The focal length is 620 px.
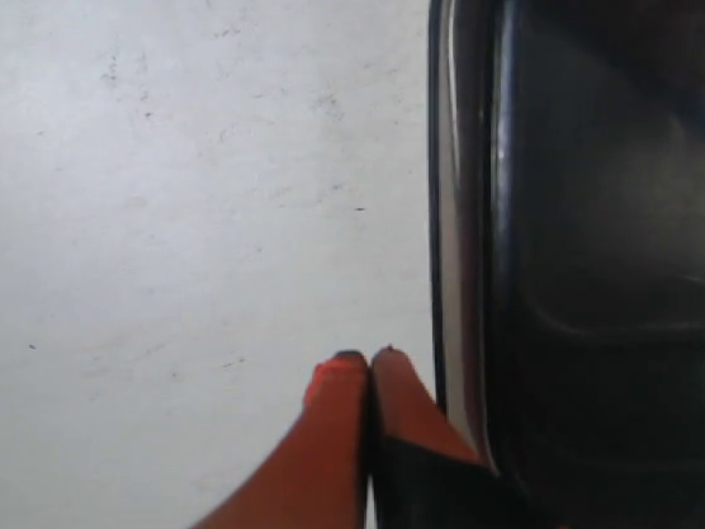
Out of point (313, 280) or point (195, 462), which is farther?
point (195, 462)

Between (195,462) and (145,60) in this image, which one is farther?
(195,462)

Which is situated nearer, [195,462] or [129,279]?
[129,279]

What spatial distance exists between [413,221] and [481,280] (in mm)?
28

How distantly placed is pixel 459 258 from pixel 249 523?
133mm

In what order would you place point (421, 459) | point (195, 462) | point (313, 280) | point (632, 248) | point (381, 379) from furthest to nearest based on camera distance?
point (195, 462) > point (313, 280) > point (632, 248) > point (381, 379) > point (421, 459)

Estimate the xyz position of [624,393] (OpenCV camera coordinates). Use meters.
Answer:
(0.085, 0.040, 0.198)

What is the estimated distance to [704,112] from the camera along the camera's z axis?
17.1 cm

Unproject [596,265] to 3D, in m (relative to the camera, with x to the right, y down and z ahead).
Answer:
(0.074, 0.000, 0.188)

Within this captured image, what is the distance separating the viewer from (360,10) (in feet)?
0.57

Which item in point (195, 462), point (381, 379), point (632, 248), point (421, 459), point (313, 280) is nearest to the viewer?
point (421, 459)

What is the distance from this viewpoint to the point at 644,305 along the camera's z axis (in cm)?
19.0

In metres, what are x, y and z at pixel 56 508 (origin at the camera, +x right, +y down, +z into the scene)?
(-0.118, 0.096, 0.258)

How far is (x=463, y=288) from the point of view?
192mm

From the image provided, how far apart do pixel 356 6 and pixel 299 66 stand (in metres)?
0.02

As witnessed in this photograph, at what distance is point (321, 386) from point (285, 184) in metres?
0.11

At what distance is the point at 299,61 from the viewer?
0.18 m

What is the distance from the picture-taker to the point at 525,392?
20.2 cm

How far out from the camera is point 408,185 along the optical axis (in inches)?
7.53

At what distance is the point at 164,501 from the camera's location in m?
0.25

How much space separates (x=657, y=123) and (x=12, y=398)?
0.790 feet

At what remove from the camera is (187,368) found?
0.23m
